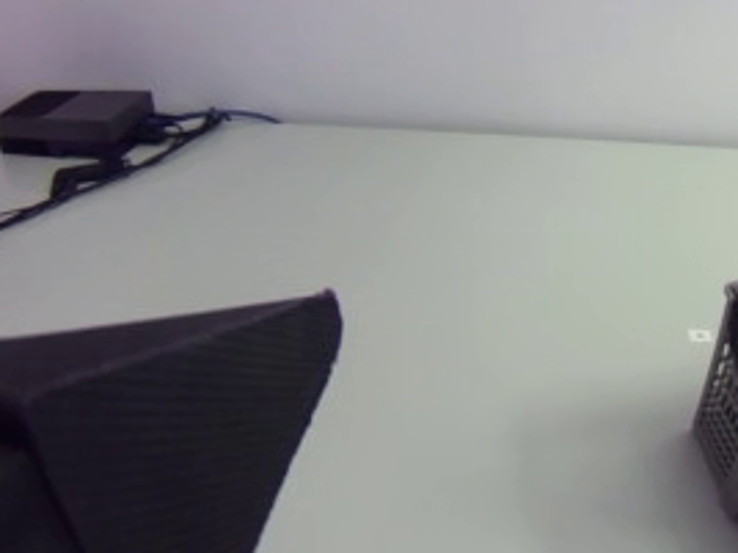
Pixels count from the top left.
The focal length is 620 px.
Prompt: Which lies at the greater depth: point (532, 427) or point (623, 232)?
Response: point (623, 232)

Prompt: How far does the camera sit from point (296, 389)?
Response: 9.7 cm

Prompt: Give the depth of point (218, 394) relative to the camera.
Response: 7.8 cm

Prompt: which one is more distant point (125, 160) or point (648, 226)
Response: point (125, 160)

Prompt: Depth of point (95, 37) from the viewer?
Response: 84.9 cm

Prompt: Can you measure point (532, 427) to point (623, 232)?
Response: 26.3 cm

